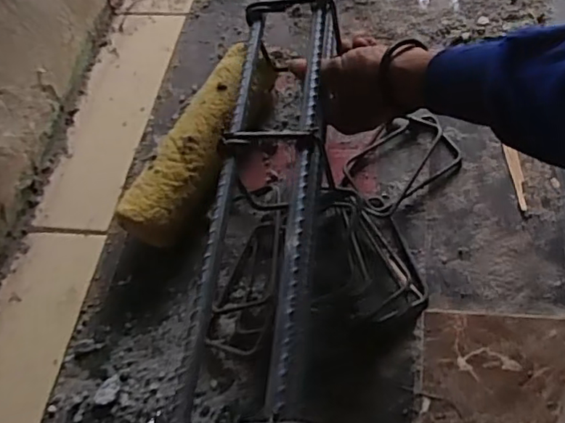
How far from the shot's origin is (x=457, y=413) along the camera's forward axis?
49.9 centimetres

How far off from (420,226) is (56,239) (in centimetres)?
37.3

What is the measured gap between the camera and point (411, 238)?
566 millimetres

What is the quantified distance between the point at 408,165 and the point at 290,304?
0.307 m

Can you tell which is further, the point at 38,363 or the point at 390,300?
the point at 38,363

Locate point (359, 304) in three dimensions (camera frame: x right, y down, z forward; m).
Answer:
(0.073, 0.082, 0.541)

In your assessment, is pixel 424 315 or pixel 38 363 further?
pixel 38 363

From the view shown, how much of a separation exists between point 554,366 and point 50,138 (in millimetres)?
575

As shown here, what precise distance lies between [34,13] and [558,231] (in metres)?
0.593

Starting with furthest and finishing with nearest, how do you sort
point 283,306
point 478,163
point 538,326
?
point 478,163 → point 538,326 → point 283,306

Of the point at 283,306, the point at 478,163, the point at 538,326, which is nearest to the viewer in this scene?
the point at 283,306

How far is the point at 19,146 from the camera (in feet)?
2.138

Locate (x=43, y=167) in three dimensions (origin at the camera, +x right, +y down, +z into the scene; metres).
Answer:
(-0.255, -0.054, 0.689)

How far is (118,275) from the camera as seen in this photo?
61.0cm

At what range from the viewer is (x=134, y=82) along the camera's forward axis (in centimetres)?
73.1

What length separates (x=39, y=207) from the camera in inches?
26.63

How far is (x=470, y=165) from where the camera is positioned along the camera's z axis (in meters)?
0.580

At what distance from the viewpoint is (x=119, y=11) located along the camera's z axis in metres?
0.784

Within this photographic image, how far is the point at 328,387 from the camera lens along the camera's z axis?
523 millimetres

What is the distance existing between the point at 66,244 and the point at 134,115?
160 millimetres

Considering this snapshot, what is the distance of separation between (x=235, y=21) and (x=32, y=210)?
319 mm

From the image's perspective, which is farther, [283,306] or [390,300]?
[390,300]

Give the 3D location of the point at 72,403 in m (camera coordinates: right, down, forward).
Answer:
(-0.175, 0.161, 0.580)
